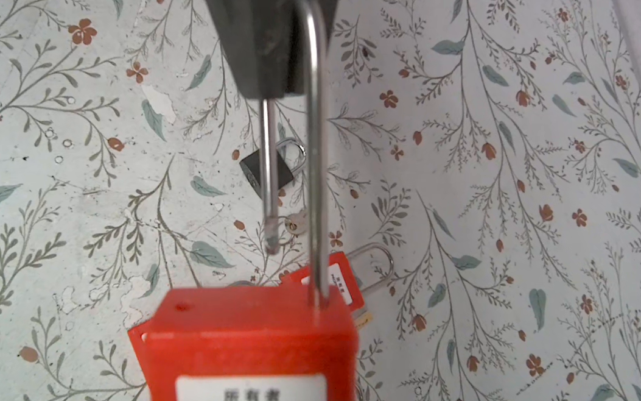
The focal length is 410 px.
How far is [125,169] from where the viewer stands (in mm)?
262

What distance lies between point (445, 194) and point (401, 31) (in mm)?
144

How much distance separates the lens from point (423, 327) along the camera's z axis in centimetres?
33.1

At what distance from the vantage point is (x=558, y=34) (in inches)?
18.81

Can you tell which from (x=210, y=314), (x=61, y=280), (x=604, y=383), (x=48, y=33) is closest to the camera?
(x=210, y=314)

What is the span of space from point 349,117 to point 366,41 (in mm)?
73

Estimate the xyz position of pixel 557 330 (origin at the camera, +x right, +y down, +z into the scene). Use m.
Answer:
(0.196, 0.102, 0.385)

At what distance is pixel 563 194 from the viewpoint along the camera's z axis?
1.395 ft

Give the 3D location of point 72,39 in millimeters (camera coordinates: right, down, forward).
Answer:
(-176, -107, 266)

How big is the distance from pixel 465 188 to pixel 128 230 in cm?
28.0

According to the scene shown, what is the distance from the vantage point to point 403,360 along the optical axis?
0.32m

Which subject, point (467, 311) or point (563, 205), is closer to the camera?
point (467, 311)

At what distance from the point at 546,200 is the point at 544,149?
0.160 ft

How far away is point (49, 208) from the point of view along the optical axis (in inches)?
9.33

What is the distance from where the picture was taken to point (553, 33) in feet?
1.56

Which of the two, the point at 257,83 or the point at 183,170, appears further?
the point at 183,170

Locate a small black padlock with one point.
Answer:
[251,166]

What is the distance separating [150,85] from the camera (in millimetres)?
282
